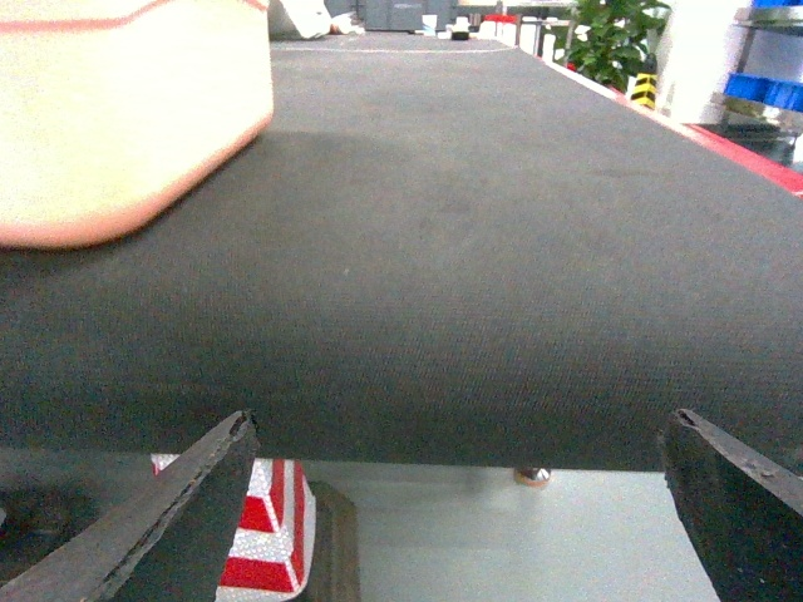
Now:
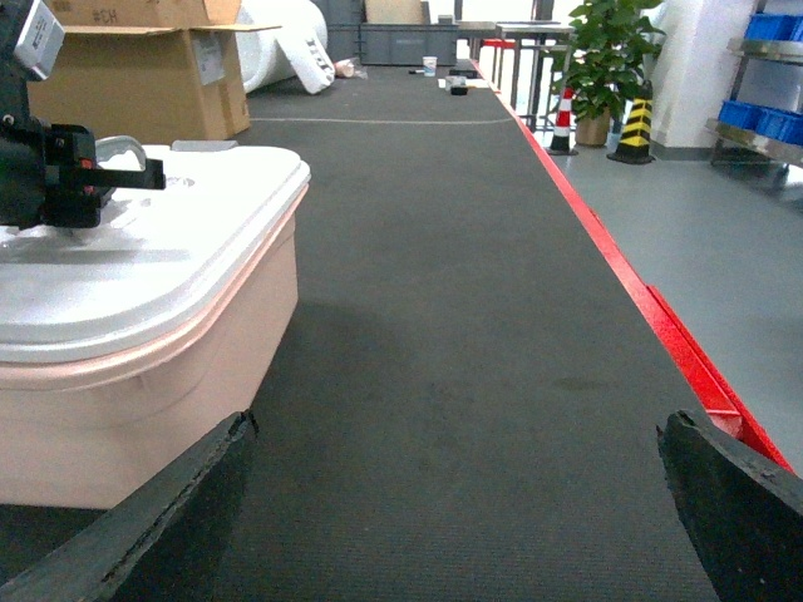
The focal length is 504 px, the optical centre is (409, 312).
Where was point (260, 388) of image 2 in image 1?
[218, 176]
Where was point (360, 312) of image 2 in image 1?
[348, 136]
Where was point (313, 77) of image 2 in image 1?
[307, 19]
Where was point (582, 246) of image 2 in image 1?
[605, 107]
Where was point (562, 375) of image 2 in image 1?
[598, 169]
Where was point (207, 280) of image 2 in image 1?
out of view
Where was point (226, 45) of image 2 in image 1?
out of view
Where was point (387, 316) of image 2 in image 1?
[380, 139]
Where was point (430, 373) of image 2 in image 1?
[433, 168]
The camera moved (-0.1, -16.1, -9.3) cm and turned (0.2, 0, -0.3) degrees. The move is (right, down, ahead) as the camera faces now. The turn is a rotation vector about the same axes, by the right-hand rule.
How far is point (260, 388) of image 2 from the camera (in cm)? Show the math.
Same point in image 1: (218, 176)
Lens distortion: small
With the camera's turn undone = (218, 176) rotated by (-0.2, 0, 0.3) degrees = (219, 177)
Disparity in y = 177 − 388 = -211 px
Pixels from centre = 177 − 312 = -135 px
Depth = (focal length × move down − pixels from centre × move ahead) ÷ disparity = (504 × (-16.1) − (-135) × (-9.3)) ÷ (-211) = (-8114.4 − 1255.5) ÷ (-211) = -9369.9 ÷ (-211) = 44.4 cm
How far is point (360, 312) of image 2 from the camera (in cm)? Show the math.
Same point in image 1: (348, 136)
Lens distortion: small
With the camera's turn undone = (348, 136) rotated by (-0.2, 0, 0.3) degrees = (349, 138)
Disparity in y = 138 − 312 = -174 px
Pixels from centre = 138 − 312 = -174 px
Depth = (focal length × move down − pixels from centre × move ahead) ÷ disparity = (504 × (-16.1) − (-174) × (-9.3)) ÷ (-174) = (-8114.4 − 1618.2) ÷ (-174) = -9732.6 ÷ (-174) = 55.9 cm
